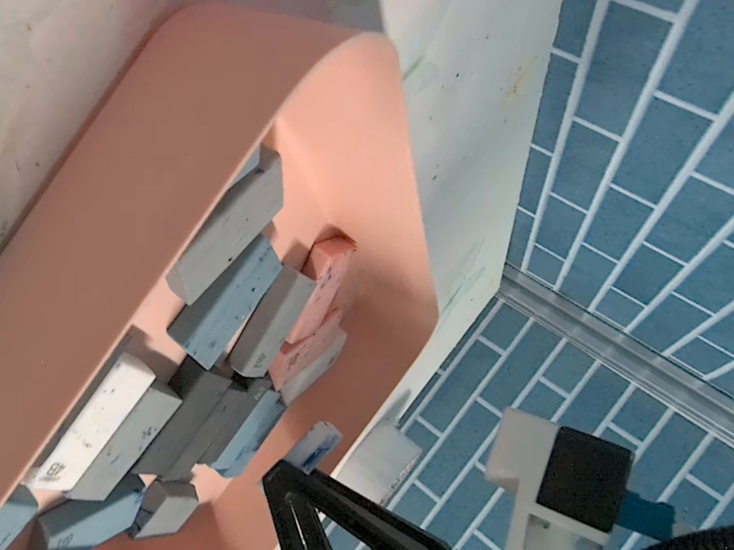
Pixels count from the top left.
**Question:** quick check: point [617, 335] or point [313, 246] closer to cam?
**Answer:** point [313, 246]

**Question:** Compute the depth of point [171, 295] in camera coordinates. In cm, please.
**Answer:** about 18.6cm

**Question:** distance from camera to point [658, 469] in cm?
**Answer:** about 83.0cm

**Question:** is point [384, 184] further away than 10cm from cam
(yes/no)
**Answer:** yes

**Question:** Which is the closer of the two, point [249, 417] or point [613, 412]?
**Answer:** point [249, 417]

**Question:** How far is point [313, 246] away from point [617, 335] in cm?
**Answer:** about 66.2cm

